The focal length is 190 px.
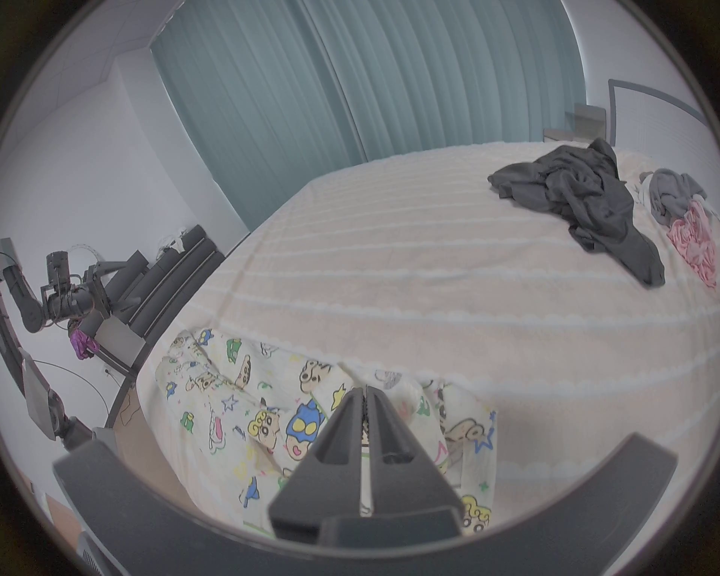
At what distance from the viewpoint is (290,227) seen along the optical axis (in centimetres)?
63.9

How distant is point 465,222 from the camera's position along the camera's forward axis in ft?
1.118

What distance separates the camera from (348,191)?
0.723 meters

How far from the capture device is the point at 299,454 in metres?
0.138

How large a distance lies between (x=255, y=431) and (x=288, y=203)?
1.033 m

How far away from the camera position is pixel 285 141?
1324mm

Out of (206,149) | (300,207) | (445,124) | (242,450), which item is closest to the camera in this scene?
(242,450)

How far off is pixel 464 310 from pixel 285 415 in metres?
0.231

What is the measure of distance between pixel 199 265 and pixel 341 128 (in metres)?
1.835

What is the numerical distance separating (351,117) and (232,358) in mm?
1541

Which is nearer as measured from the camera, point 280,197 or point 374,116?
point 374,116

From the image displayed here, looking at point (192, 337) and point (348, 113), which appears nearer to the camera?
point (192, 337)

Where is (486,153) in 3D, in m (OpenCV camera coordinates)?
(0.537, -0.567, 0.625)

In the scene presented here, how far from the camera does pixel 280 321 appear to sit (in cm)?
31.4

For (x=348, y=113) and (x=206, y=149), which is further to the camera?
(x=206, y=149)

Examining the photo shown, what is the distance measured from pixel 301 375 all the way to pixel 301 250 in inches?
13.23

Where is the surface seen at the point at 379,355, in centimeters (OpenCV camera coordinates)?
(2.3, 7.8, 21.9)

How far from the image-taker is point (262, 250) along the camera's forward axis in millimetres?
585

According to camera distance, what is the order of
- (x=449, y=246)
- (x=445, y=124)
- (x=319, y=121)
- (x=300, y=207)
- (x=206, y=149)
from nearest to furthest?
(x=449, y=246)
(x=300, y=207)
(x=445, y=124)
(x=319, y=121)
(x=206, y=149)

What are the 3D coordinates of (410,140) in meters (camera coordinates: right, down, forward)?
(0.350, -1.016, 1.112)

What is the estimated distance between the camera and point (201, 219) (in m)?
1.628

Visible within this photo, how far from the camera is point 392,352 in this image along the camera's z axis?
0.215 m

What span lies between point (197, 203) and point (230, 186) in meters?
0.405
